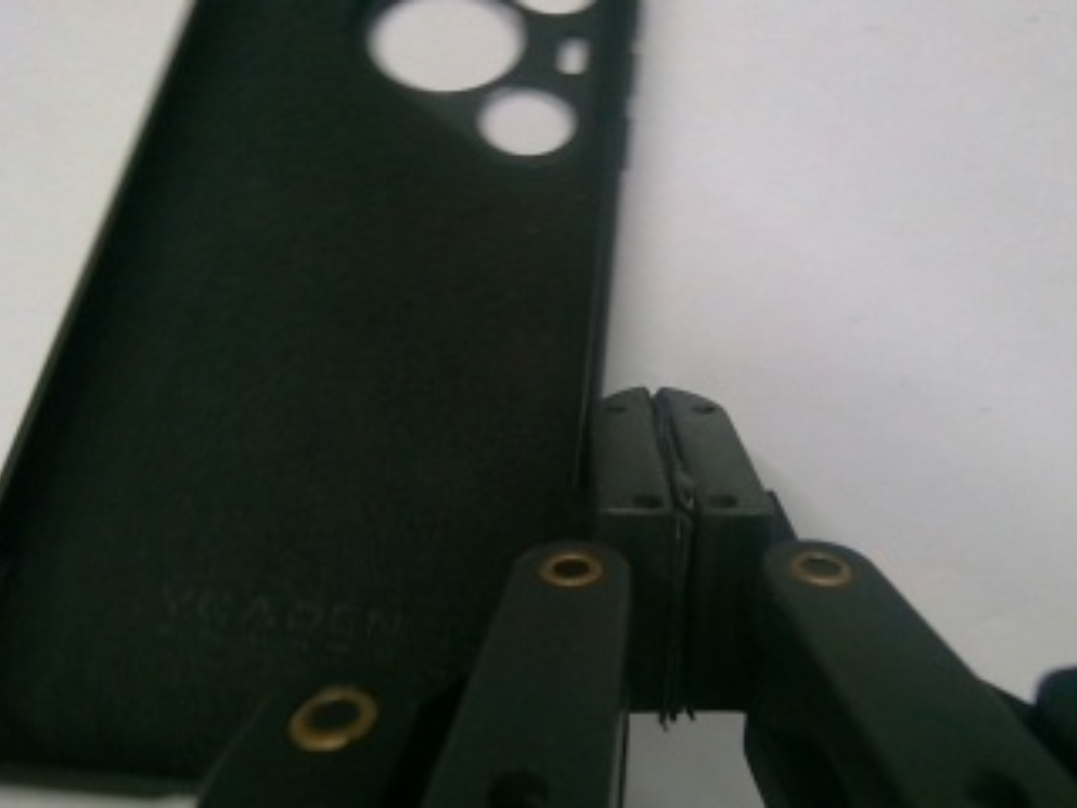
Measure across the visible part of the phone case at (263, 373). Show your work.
Real size ≈ 7.3 cm
Edge pixels: (78, 297), (563, 497)
Apparent size = √((563 - 78)² + (497 - 297)²) = 525 px
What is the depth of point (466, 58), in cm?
14.3
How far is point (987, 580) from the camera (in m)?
0.11
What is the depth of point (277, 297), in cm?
10.1
